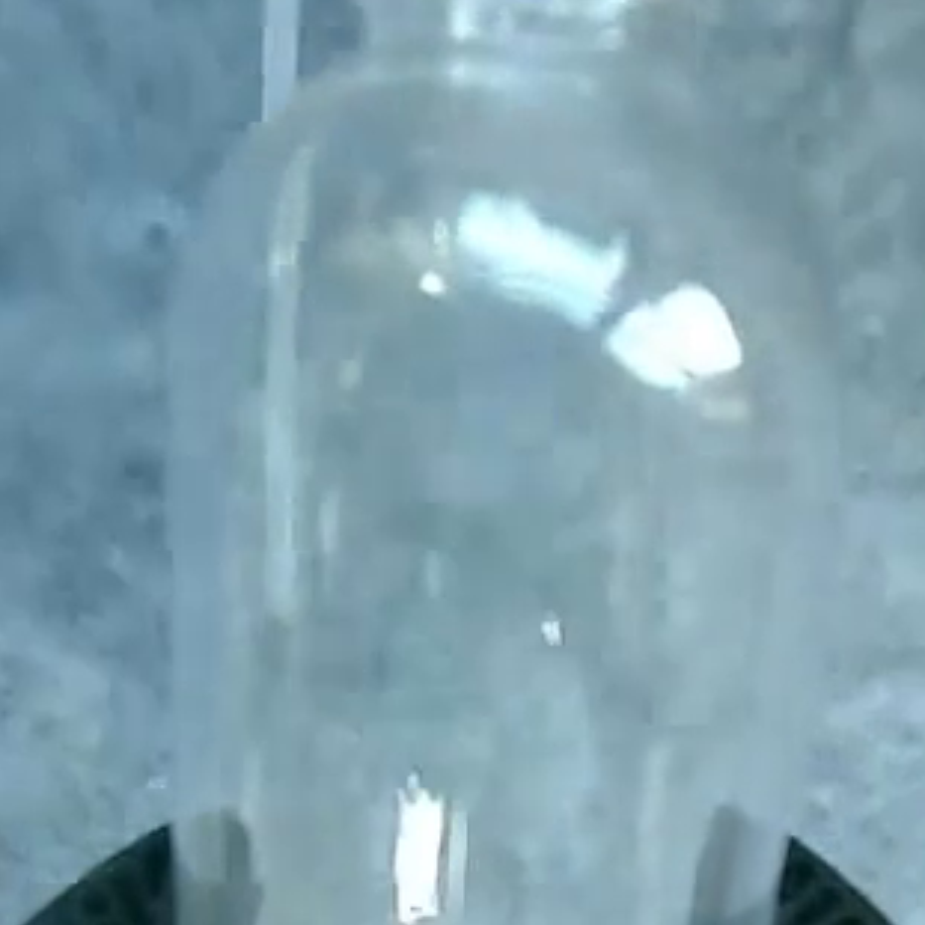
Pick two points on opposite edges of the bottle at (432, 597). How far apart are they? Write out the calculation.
Actual size ~ 7.1 cm
Endpoints: (176, 597), (819, 597)
Apparent size = 819 - 176 = 643 px
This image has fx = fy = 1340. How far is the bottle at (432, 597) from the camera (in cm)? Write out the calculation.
Depth = focal length * actual size / apparent size = 1340 * 7.1 / 643 = 14.8 cm
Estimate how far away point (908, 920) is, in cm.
16.1
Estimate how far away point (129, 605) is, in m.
0.15
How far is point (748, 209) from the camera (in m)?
0.14
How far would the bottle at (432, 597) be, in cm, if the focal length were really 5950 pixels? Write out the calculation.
Depth = focal length * actual size / apparent size = 5950 * 7.1 / 643 = 65.7 cm
